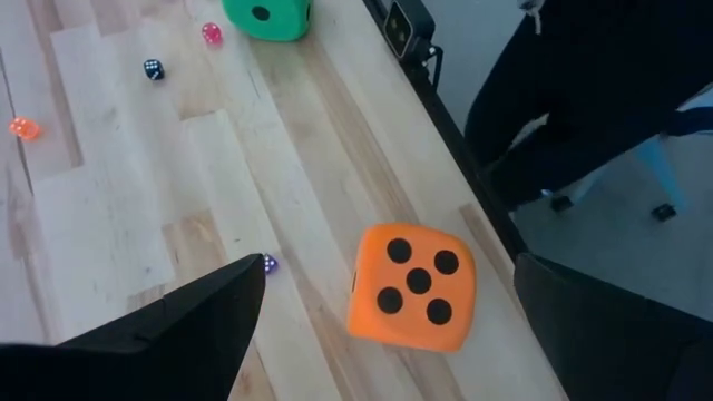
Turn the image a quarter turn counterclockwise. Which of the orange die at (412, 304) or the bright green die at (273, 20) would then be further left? the bright green die
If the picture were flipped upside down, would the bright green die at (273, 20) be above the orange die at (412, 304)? no
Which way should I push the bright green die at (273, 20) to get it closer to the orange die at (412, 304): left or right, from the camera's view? right
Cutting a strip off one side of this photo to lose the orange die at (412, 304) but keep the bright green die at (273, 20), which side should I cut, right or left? right
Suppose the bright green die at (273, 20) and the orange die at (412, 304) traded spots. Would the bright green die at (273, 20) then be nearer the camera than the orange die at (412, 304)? yes
